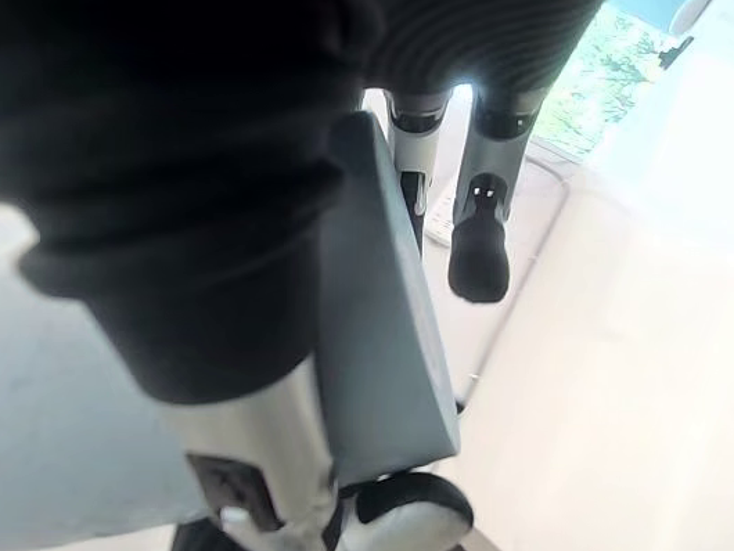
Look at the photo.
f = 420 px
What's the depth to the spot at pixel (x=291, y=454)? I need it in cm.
6.7cm.
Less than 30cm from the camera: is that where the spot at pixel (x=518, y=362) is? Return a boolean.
False
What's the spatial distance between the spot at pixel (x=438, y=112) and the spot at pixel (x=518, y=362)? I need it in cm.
51.6cm.
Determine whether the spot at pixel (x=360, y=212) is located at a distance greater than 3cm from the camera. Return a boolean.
True
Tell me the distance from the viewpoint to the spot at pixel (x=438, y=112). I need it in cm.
15.3cm.
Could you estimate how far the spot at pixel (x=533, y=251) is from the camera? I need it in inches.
28.6in.
